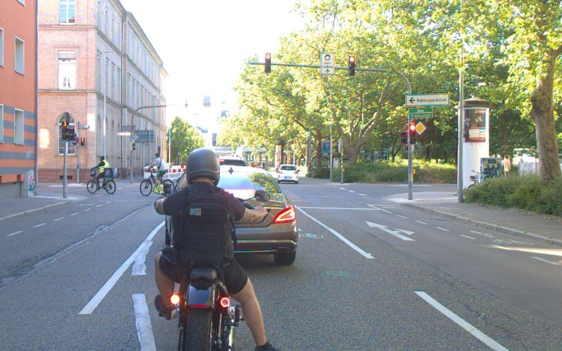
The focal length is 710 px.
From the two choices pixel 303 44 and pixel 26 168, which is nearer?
pixel 26 168

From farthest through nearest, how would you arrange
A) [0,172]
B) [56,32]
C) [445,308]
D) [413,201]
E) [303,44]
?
[303,44], [56,32], [413,201], [0,172], [445,308]

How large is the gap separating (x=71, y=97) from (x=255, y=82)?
3060 centimetres

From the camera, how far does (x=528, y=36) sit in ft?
64.3

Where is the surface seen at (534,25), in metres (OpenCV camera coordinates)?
(6.82, -3.85, 19.45)

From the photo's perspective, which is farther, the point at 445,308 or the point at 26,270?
the point at 26,270

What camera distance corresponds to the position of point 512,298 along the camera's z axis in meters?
8.50

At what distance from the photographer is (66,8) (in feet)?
155

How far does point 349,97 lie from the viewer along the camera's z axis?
5468cm

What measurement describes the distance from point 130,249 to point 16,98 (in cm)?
1759

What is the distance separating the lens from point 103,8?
50.1 m

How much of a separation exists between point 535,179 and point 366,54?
2922 centimetres

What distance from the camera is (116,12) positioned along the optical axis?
56.1 meters

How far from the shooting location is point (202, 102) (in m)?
51.5

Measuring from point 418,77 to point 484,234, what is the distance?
35671 mm

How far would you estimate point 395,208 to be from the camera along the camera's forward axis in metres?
25.5

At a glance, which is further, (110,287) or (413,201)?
(413,201)

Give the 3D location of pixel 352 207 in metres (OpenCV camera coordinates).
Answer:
(2.53, 1.07, 25.26)

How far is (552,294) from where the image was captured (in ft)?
28.8

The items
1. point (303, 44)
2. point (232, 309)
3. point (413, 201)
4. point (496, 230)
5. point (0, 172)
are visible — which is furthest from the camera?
point (303, 44)

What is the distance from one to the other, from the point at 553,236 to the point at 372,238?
4.06 metres

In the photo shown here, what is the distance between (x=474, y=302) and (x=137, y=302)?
3.76 meters

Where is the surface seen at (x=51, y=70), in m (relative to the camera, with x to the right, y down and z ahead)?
(-15.56, -6.77, 47.14)
